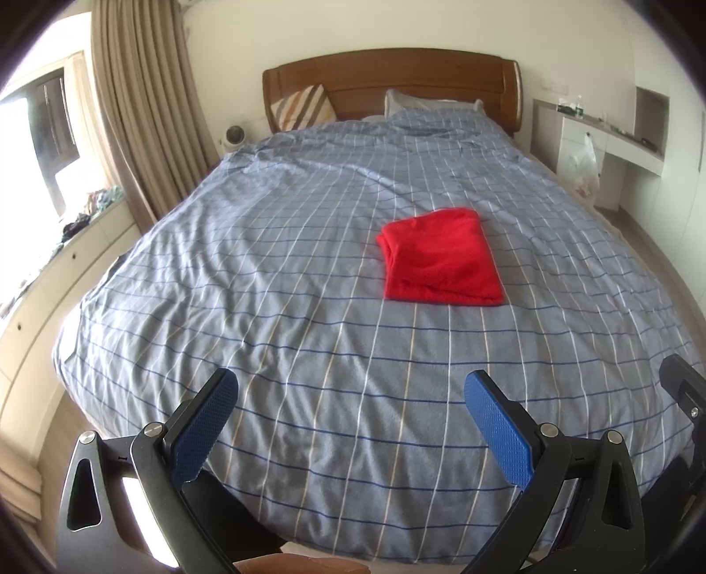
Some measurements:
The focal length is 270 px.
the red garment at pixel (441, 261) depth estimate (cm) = 39.1
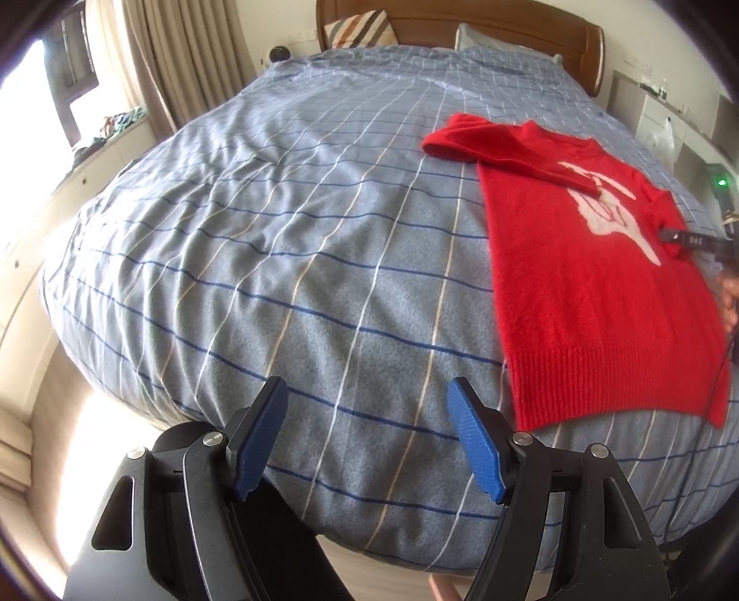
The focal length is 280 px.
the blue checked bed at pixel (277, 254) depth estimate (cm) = 22.1
